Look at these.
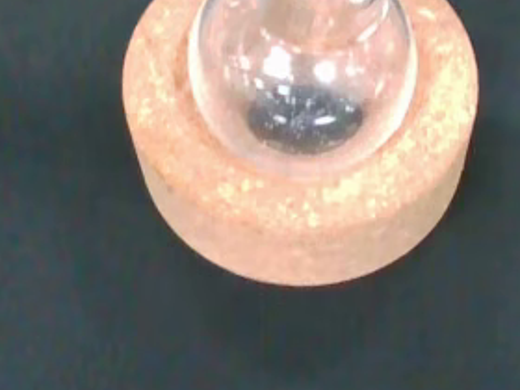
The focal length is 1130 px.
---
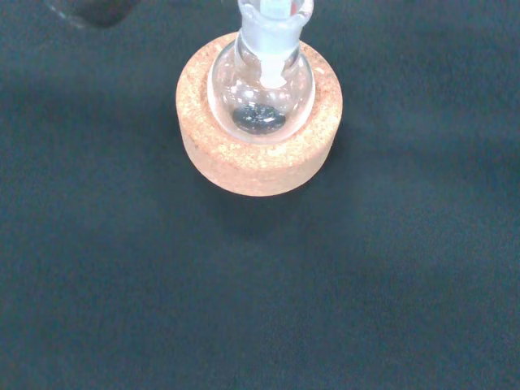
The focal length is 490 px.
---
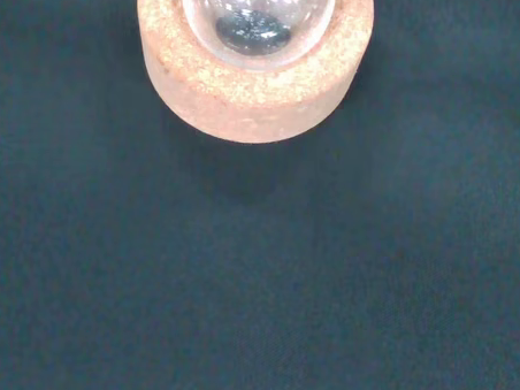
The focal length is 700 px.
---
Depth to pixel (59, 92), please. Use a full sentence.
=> The camera sees pixel (59, 92) at a depth of 24.5 cm.
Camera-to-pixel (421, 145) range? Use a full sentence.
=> The distance between the lens and pixel (421, 145) is 25.3 cm.
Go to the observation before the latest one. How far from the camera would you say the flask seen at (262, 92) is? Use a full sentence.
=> The distance from the camera to the flask seen at (262, 92) comes out to 21.9 cm.
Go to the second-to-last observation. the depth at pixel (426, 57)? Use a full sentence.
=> From the lens, pixel (426, 57) is about 28.7 cm away.
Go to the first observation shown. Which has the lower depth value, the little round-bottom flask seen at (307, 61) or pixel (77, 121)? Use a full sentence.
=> For the little round-bottom flask seen at (307, 61) versus pixel (77, 121), closer to the camera is the little round-bottom flask seen at (307, 61).
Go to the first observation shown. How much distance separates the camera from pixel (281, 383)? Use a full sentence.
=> Seen from the camera, pixel (281, 383) lies at a depth of 25.1 cm.
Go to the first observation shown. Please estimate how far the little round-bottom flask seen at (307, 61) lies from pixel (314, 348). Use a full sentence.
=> Between the little round-bottom flask seen at (307, 61) and pixel (314, 348), the distance is 6.5 cm.
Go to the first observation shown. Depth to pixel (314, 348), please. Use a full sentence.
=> The camera sees pixel (314, 348) at a depth of 25.4 cm.
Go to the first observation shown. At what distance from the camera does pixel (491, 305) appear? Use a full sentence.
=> In camera coordinates, pixel (491, 305) has a depth of 25.7 cm.
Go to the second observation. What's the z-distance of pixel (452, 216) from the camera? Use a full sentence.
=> From the lens, pixel (452, 216) is about 24.9 cm away.
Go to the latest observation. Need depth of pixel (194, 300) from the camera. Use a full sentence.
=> The estimated depth of pixel (194, 300) from the camera is 22.7 cm.
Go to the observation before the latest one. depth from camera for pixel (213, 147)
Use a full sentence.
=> The estimated depth of pixel (213, 147) from the camera is 22.3 cm.
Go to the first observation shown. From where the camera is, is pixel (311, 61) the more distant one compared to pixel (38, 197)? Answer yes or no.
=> no
